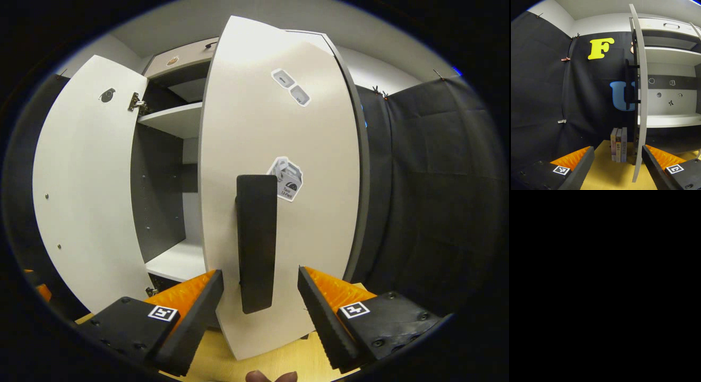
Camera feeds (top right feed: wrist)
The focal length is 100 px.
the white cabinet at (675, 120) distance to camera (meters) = 0.433
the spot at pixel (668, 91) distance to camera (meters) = 0.616
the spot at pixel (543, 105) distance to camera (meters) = 0.696
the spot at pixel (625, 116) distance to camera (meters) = 0.866
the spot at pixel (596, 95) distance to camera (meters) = 0.942
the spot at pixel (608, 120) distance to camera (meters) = 0.909
